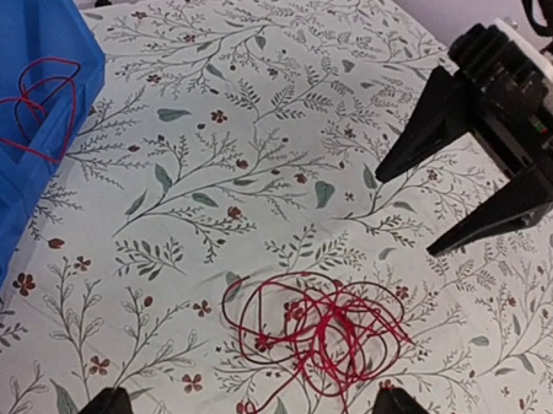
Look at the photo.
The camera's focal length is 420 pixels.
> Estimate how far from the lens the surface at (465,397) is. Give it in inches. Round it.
12 in.
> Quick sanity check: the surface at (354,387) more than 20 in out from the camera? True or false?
False.
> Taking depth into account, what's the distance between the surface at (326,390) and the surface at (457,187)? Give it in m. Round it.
0.29 m.
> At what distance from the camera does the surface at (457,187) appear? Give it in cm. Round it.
45 cm.
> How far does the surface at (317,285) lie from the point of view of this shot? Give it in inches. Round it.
13 in.
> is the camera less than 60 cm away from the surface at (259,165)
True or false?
True.
